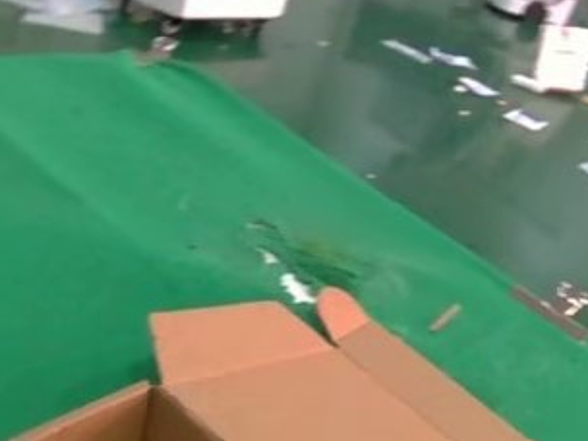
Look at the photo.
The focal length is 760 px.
Q1. If I'm looking through this camera, how far away is the surface at x=536, y=10?
A1. around 4.941 m

Q2. How far is the surface at x=155, y=29 located from the surface at x=325, y=246?
A2. around 2.712 m

Q3. Looking at this photo, would you say the surface at x=325, y=246 is nearer to the camera than the surface at x=72, y=416?
A3. no

Q4. how far is it the surface at x=536, y=10 to the surface at x=72, y=416
A4. around 5.113 m

Q5. how far away is the surface at x=499, y=411 from the camera in this shot
A5. around 0.529 m

